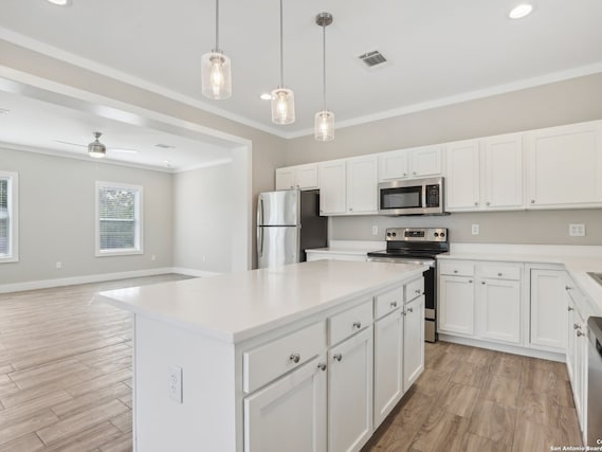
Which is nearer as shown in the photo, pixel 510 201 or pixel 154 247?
pixel 510 201

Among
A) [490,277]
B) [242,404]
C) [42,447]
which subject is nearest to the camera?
[242,404]

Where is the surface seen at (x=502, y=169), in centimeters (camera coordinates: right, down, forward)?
(205, -57, 331)

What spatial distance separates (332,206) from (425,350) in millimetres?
2144

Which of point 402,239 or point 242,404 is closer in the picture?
point 242,404

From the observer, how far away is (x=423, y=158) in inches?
149

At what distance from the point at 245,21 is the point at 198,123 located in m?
1.77

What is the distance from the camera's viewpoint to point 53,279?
6.54 m

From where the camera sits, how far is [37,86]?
2.69 meters

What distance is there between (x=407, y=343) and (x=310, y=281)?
2.94 ft

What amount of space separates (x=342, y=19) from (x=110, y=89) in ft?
7.53

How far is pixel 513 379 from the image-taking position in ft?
8.55

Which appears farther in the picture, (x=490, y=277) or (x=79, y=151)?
(x=79, y=151)

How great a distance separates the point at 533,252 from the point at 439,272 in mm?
986

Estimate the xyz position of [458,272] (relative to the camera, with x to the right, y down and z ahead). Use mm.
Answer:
(1603, 474, 3310)

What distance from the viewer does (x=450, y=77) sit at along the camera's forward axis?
11.2 feet

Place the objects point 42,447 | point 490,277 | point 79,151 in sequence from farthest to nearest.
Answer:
point 79,151, point 490,277, point 42,447

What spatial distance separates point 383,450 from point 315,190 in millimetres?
3400

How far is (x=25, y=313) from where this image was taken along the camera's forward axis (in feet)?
15.0

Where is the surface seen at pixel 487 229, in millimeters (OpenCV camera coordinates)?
(2082, 36, 3638)

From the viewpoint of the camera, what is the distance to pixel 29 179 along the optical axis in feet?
20.4

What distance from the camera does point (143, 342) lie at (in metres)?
1.36

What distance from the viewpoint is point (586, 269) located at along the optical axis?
2.26 meters
